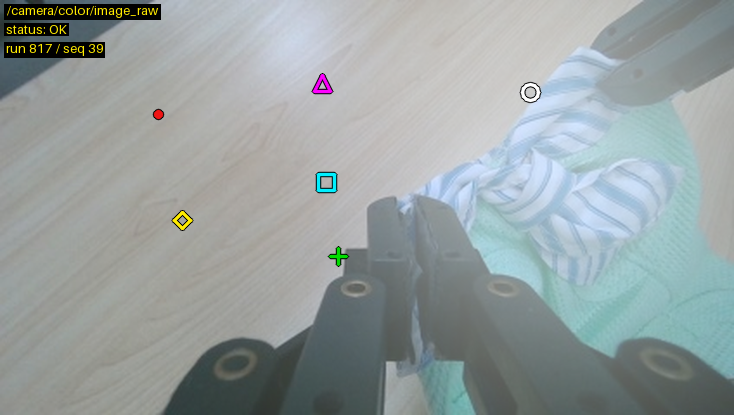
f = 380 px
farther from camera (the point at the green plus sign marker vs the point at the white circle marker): the point at the white circle marker
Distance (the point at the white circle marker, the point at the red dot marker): 26.2 cm
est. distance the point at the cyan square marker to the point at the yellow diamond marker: 9.0 cm
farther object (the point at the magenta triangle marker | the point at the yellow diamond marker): the point at the magenta triangle marker
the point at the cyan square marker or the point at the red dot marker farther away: the point at the red dot marker
